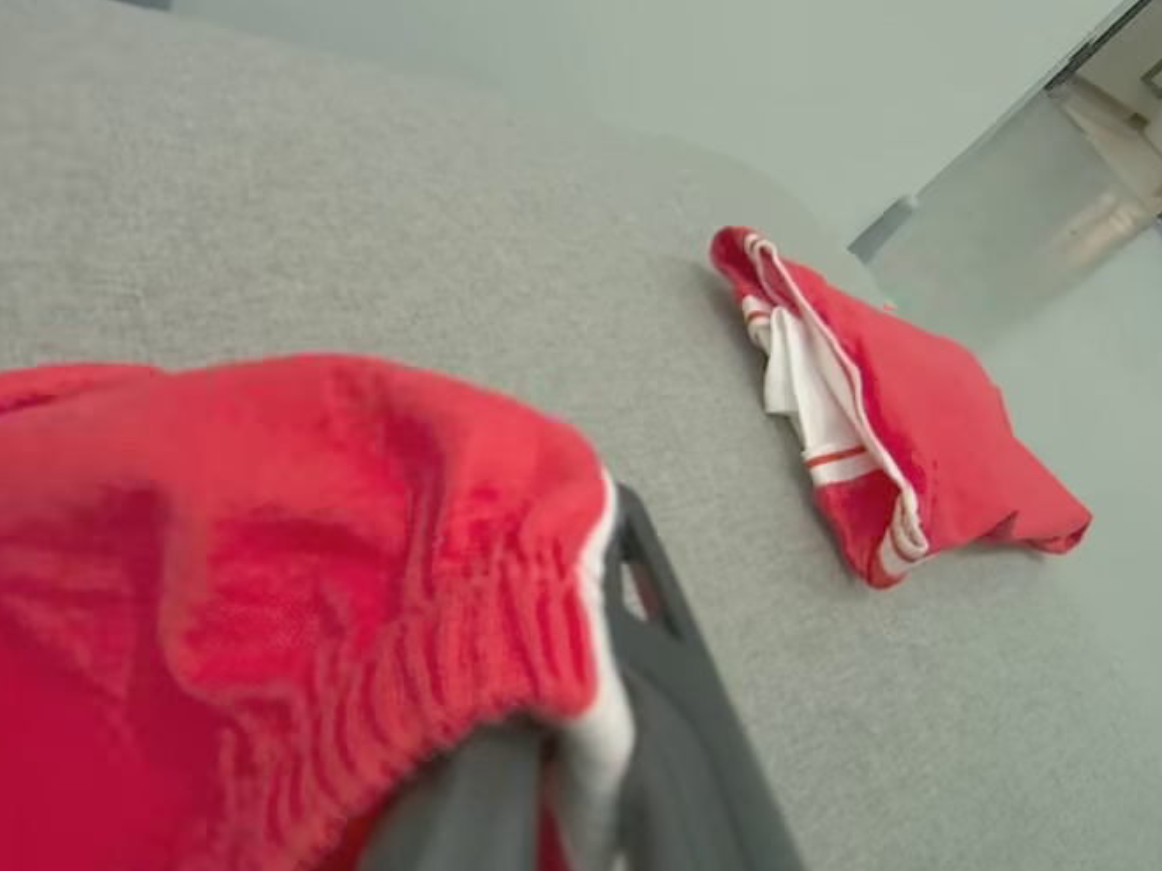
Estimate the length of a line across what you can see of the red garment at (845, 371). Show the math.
Actual size ≈ 17.1 cm
Opposite edges: (739, 228), (972, 542)
Apparent size = √((972 - 739)² + (542 - 228)²) = 391 px
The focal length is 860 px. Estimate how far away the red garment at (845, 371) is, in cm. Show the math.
Depth = focal length · actual size / apparent size = 860 · 17.1 / 391 = 37.6 cm
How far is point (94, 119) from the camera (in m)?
0.26
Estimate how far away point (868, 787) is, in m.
0.28
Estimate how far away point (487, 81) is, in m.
0.75
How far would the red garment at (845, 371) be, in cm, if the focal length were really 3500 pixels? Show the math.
Depth = focal length · actual size / apparent size = 3500 · 17.1 / 391 = 153.1 cm
